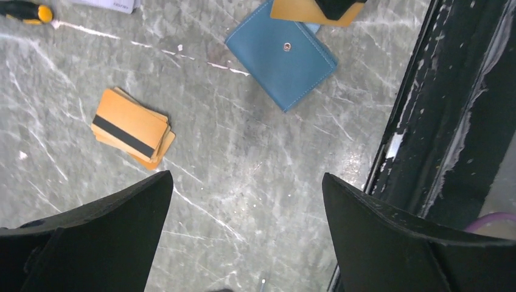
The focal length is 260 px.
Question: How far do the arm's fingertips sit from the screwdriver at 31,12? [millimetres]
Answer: Looks like 342mm.

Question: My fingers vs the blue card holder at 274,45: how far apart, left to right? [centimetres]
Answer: 2.3cm to the right, roughly.

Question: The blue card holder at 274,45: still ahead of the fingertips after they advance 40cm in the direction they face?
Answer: no

